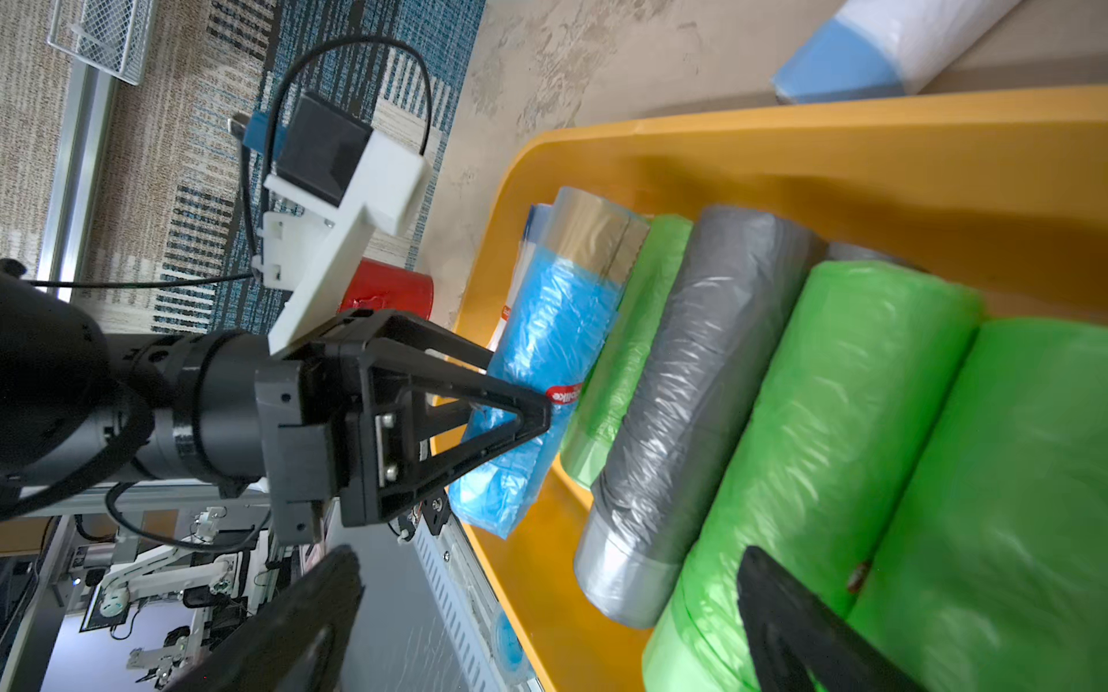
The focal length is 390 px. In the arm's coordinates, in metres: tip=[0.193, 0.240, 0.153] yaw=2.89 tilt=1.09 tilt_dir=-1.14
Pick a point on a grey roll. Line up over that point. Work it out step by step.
Grey roll: pixel (752, 255)
Where the gripper would land: (696, 537)
Error right in the image ≈ 0.035 m
Error up in the image ≈ 0.085 m
Image right, in the arm's axes = (cos(yaw), sin(yaw)) = (cos(2.89), sin(2.89)) = (-0.969, 0.249)
Image up, in the arm's axes = (-sin(yaw), cos(yaw)) = (-0.249, -0.969)
Move = error right × image right + error up × image up = 0.035 × (-0.969, 0.249) + 0.085 × (-0.249, -0.969) = (-0.055, -0.074) m
Target = tip + move = (0.193, 0.240) + (-0.055, -0.074) = (0.138, 0.166) m
Length of the move = √((-0.055)² + (-0.074)²) = 0.092 m
Lined up before moving (within 0.02 m)? 0.092 ≥ 0.02, so no
